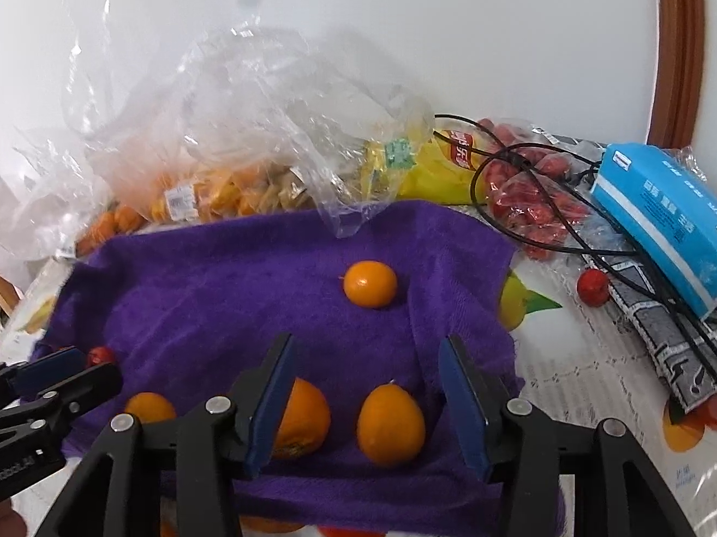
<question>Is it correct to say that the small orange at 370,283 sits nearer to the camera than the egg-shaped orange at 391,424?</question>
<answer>no</answer>
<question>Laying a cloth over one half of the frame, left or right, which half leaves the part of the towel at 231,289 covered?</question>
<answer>left</answer>
